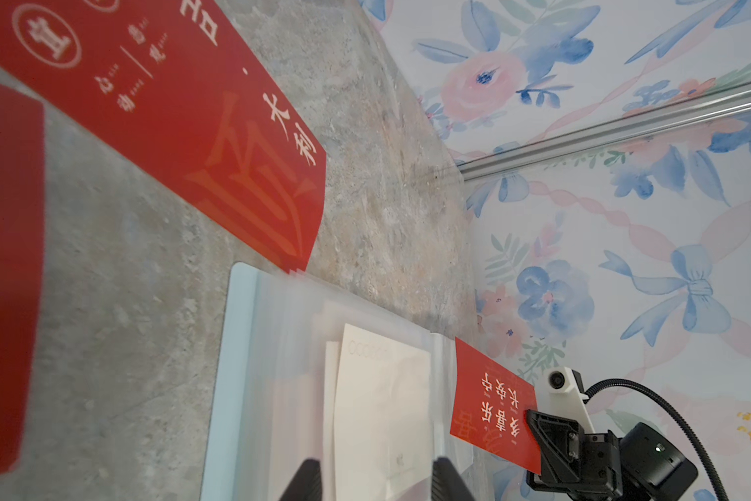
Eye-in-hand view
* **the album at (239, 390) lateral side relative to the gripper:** left
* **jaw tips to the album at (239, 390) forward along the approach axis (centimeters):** 4.5
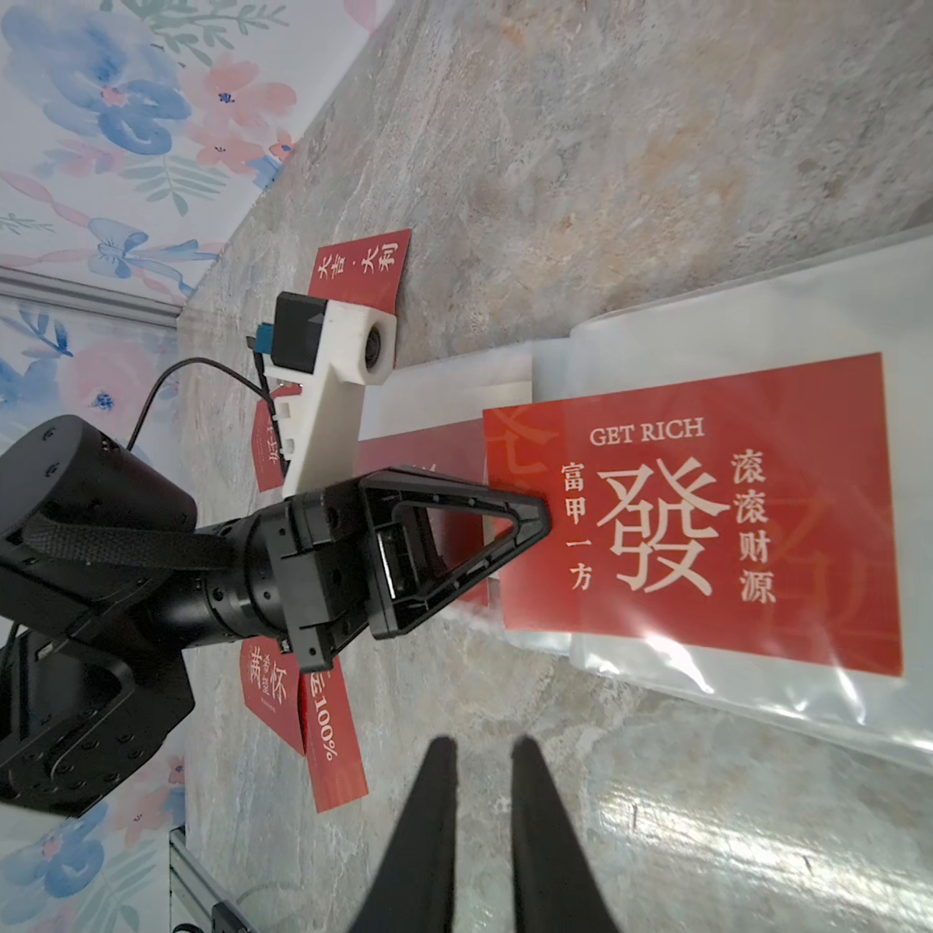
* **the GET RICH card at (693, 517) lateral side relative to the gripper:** right
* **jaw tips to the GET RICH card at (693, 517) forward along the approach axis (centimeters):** 10.7
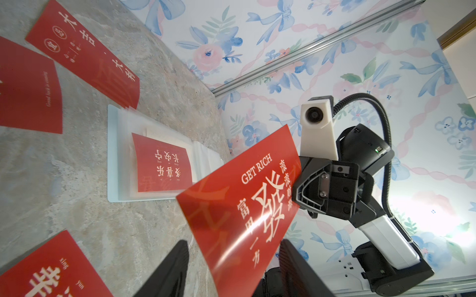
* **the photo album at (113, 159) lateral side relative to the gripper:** left
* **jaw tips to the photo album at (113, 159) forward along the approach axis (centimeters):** 14.9
